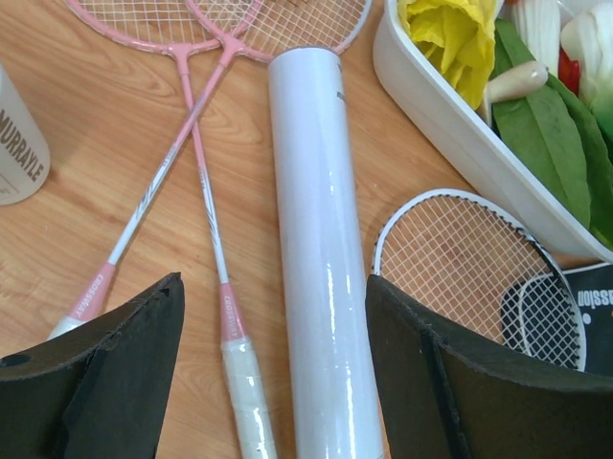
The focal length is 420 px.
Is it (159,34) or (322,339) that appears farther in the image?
(159,34)

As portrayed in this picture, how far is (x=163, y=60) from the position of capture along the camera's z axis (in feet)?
1.176

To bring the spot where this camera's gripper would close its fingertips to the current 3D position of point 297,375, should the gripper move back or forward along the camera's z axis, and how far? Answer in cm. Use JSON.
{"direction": "forward", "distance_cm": 15.4}

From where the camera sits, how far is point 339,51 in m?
0.414

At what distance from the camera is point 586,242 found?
15.37 inches

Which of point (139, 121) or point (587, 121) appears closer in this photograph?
point (139, 121)

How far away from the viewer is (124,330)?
8.8 cm

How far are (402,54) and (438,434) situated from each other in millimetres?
354

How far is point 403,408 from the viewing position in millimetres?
105

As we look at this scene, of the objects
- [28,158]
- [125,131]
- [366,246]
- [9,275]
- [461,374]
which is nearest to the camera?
[461,374]

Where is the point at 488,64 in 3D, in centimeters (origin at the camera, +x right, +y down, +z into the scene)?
(15.5, -14.1, 36.4)

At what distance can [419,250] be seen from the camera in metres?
0.410

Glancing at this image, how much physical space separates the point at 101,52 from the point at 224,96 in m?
0.110

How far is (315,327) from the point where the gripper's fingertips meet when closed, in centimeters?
16.3

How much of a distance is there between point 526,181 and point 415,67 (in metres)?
0.142

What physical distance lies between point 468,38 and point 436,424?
1.199 feet

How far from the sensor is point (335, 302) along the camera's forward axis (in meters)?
0.306

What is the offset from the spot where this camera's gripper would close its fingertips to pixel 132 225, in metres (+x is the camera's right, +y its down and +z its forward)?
(-0.121, -0.022, 0.158)

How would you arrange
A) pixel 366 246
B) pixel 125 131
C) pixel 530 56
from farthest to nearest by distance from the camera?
pixel 530 56 → pixel 366 246 → pixel 125 131

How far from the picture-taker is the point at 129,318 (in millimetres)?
95

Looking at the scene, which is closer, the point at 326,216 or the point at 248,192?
the point at 326,216

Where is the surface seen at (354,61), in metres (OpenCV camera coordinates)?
(0.049, -0.174, 0.432)

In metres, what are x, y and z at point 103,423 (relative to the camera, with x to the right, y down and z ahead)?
(-0.039, 0.037, 0.076)

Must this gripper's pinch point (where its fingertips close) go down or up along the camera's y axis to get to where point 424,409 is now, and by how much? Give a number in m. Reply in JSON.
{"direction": "down", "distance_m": 0.020}

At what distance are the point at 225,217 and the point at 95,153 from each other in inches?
4.59

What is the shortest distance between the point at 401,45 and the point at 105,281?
12.08 inches

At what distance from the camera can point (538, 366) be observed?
0.077 meters
